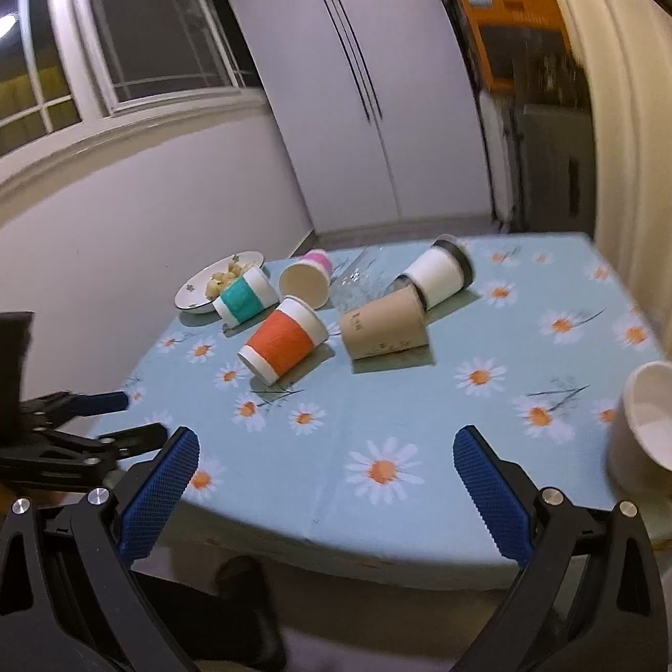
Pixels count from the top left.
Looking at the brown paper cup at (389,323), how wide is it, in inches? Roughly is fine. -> The brown paper cup at (389,323): about 2 in.
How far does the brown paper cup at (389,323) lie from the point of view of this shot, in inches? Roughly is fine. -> About 12 in.
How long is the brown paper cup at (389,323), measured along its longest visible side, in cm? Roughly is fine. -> Looks like 9 cm.
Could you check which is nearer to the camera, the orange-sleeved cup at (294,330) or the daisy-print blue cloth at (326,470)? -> The nearer one is the daisy-print blue cloth.
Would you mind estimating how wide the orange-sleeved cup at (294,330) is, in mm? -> I'd put it at 62 mm.
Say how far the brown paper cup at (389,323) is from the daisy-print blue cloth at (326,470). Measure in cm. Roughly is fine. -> Just about 15 cm.
